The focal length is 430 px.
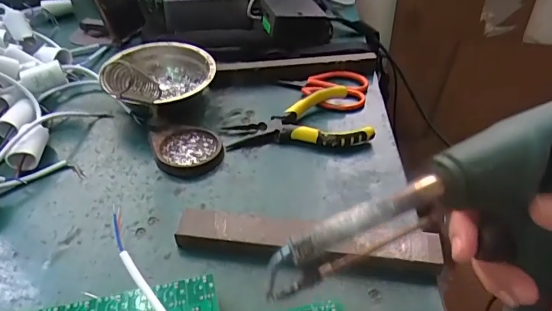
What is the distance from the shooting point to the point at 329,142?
0.44 metres

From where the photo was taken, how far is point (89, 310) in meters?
0.30

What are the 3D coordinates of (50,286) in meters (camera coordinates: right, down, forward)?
(-0.172, 0.100, 0.327)

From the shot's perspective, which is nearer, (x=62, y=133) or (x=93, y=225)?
(x=93, y=225)

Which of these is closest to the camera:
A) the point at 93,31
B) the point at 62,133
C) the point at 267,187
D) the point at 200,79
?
the point at 267,187

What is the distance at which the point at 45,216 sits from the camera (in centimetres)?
38.3

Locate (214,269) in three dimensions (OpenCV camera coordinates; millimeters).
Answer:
(-48, 90, 339)

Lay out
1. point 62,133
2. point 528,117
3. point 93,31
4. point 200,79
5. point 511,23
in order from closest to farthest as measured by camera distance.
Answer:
point 528,117
point 62,133
point 200,79
point 93,31
point 511,23

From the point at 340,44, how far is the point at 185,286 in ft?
1.29

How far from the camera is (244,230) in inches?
13.71

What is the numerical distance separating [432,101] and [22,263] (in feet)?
2.50

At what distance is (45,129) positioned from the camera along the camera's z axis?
0.45 m

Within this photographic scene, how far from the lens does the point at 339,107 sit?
0.49 m

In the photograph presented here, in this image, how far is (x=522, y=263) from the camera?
9.78 inches

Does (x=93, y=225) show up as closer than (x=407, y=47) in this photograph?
Yes

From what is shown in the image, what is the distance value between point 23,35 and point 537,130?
0.58 meters

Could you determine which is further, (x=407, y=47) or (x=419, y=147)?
(x=419, y=147)

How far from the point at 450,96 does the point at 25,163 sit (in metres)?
0.75

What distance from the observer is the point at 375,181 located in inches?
16.01

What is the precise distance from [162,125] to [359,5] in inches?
17.16

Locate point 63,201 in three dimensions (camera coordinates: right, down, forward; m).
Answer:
(-0.197, 0.042, 0.396)

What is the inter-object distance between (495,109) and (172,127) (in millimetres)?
681

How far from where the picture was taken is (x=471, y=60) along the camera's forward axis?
2.601ft
